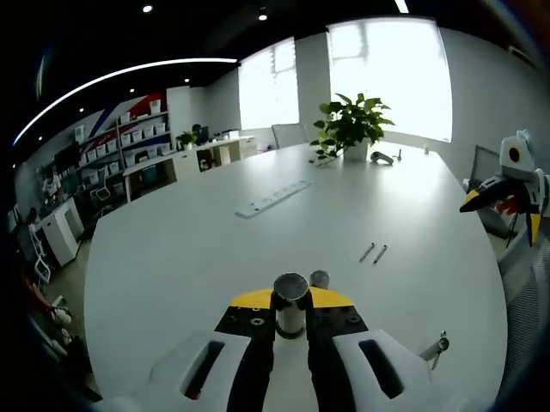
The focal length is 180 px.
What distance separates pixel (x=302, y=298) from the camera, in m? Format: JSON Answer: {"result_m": 0.095}
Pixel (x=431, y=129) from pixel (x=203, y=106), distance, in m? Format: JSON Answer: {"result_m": 5.375}
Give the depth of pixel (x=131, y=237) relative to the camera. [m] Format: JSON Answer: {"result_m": 0.353}
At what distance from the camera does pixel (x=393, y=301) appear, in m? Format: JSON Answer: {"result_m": 0.190}
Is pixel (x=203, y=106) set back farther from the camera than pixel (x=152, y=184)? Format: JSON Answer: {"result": true}
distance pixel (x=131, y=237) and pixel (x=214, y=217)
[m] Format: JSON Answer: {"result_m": 0.255}
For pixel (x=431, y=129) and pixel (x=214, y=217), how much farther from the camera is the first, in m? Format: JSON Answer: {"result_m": 1.196}
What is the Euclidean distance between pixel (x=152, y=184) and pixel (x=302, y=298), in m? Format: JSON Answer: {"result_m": 4.786}
